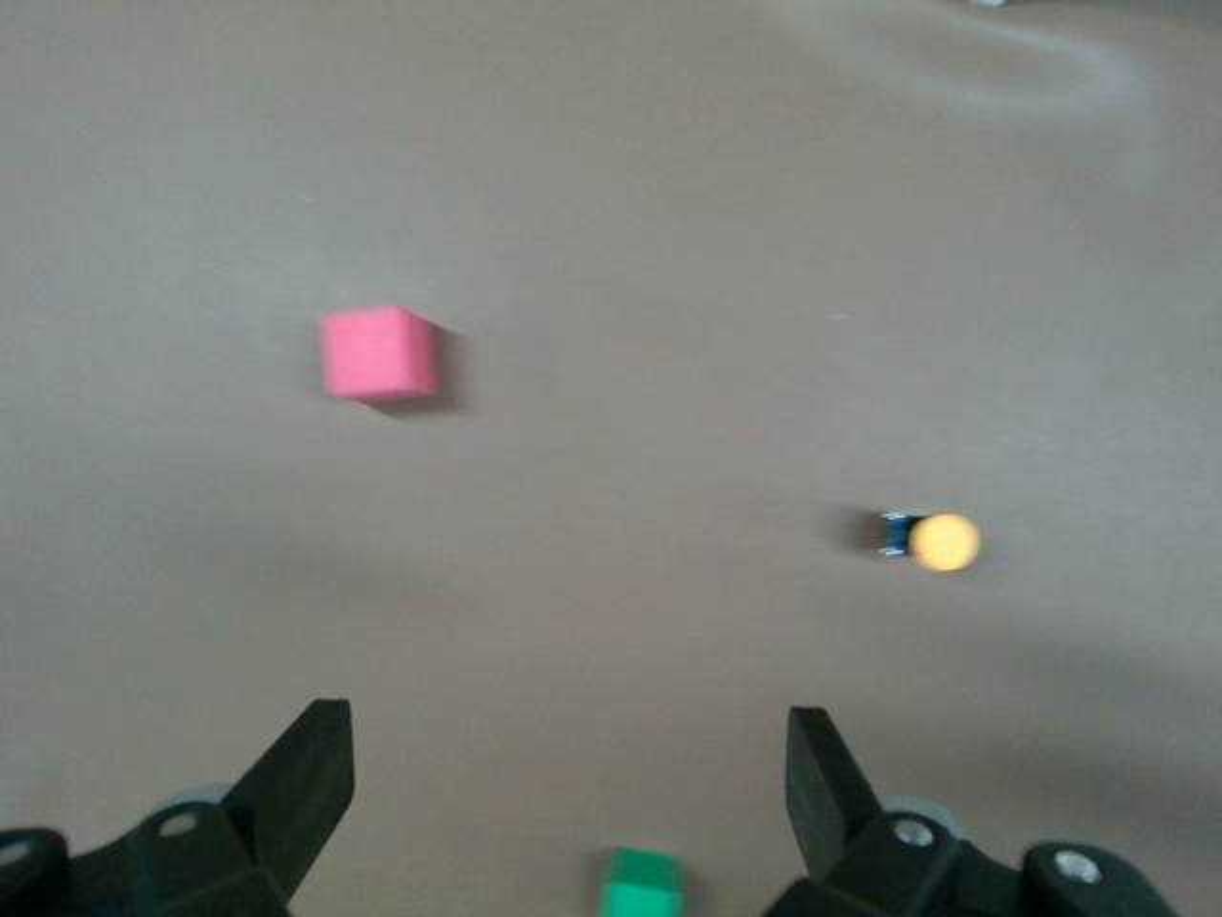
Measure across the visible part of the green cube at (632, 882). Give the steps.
Actual size ≈ 5.4 cm
Edge pixels: (606, 882), (678, 882)
Apparent size = 678 − 606 = 72 px
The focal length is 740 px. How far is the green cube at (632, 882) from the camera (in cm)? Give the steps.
Distance from the camera = focal length × actual size ÷ apparent size = 740 × 5.4 ÷ 72 = 55.5 cm
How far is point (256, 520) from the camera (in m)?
0.599
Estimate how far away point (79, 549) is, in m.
0.608
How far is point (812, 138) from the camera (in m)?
0.565
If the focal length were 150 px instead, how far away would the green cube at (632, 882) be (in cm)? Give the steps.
Distance from the camera = focal length × actual size ÷ apparent size = 150 × 5.4 ÷ 72 = 11.2 cm
